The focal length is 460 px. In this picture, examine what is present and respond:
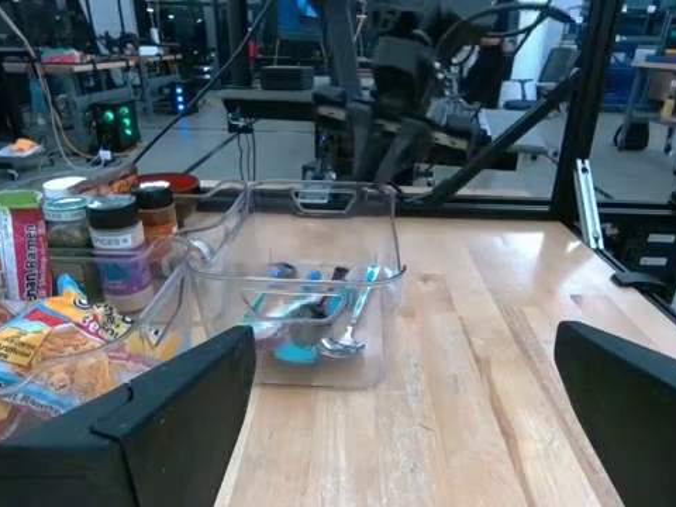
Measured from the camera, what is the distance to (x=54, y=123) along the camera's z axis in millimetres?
4010

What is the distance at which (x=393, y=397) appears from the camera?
0.368m

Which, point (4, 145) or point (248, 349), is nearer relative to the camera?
point (248, 349)

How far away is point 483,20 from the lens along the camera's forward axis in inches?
17.70

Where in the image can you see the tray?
(314, 282)

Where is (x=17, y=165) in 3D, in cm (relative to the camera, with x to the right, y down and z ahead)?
(-256.9, -70.7, 376.8)

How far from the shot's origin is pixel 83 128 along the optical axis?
4.289 metres

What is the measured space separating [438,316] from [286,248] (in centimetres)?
24.6

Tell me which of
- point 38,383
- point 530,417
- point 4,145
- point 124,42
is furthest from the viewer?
point 124,42

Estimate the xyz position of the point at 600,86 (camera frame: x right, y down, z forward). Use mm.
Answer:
(392, -249, 659)

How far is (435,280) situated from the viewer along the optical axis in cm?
55.1

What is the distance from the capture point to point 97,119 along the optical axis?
4347mm

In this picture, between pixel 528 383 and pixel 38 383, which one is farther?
pixel 528 383

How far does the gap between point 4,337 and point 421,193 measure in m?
0.640

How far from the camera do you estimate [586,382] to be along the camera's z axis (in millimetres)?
90

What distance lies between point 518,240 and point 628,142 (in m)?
4.773

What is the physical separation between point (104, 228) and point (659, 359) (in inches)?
17.90

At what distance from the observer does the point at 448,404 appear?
36.1 centimetres
